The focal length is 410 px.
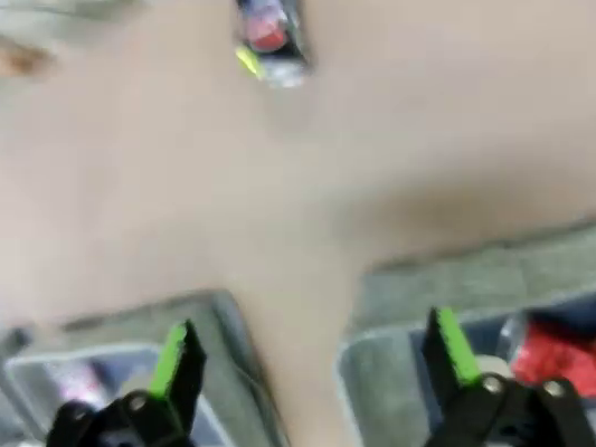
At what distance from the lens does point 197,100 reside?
343 mm

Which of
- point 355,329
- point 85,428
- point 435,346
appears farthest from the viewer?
point 355,329

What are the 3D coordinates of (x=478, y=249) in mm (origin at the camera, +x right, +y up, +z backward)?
(141, -20, -297)

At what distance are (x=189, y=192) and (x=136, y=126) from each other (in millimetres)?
87

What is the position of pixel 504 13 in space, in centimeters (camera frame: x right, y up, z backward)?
(15.9, 16.3, -25.7)

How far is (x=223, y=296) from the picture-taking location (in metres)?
0.363

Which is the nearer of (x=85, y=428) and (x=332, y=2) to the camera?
(x=85, y=428)

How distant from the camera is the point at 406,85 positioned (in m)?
0.292

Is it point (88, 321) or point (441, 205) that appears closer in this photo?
point (441, 205)

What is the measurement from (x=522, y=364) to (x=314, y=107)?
255 mm

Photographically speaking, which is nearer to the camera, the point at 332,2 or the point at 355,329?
the point at 355,329

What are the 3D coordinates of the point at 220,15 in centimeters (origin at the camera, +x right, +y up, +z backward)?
(-7.0, 18.8, -33.0)

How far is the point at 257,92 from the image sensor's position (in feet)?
1.073

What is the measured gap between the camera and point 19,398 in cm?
40.7

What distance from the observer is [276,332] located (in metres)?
0.363

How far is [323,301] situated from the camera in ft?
1.126

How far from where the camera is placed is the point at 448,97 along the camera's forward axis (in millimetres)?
284

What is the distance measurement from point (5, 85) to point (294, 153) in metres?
0.422

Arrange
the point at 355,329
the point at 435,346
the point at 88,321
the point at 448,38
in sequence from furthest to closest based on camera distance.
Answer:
the point at 88,321 > the point at 448,38 > the point at 355,329 > the point at 435,346

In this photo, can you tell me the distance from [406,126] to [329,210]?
91 mm

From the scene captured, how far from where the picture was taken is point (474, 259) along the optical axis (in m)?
0.282

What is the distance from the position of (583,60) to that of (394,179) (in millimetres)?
185

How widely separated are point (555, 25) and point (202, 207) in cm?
33.7
